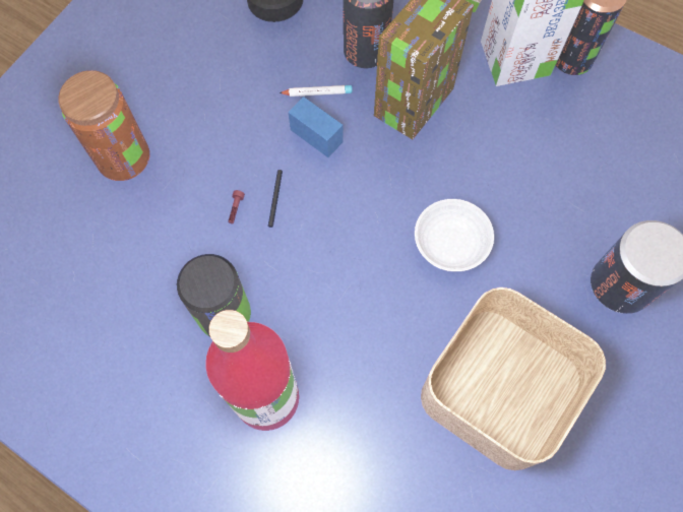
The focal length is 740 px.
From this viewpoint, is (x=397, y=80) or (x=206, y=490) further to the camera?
(x=397, y=80)

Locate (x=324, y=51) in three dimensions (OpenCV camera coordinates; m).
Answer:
(-0.023, -0.282, 1.025)

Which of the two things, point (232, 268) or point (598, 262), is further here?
point (598, 262)

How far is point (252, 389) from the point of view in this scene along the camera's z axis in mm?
655

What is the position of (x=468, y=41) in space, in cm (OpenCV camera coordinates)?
(17.2, -29.4, 102.8)

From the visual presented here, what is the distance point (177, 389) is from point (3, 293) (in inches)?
10.10

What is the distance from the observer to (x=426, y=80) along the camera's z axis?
86.1 cm

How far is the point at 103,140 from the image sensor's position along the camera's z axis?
854 millimetres

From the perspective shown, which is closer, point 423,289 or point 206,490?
point 206,490

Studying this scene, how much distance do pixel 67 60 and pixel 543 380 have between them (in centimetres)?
75.8

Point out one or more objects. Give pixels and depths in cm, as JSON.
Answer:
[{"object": "bin", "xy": [512, 380], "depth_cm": 86.0}, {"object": "box", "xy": [419, 62], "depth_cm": 82.3}, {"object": "bowl", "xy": [453, 235], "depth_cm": 92.2}, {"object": "bolt", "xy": [237, 198], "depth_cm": 93.3}]

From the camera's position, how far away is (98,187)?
3.125 feet

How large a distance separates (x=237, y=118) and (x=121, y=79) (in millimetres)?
176

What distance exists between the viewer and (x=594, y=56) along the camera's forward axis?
97.0 cm

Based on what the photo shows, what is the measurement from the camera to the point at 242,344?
578 millimetres

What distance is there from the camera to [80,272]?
911 millimetres

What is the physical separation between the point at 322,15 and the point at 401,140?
22.7 centimetres

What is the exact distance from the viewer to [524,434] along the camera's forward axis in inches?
33.00
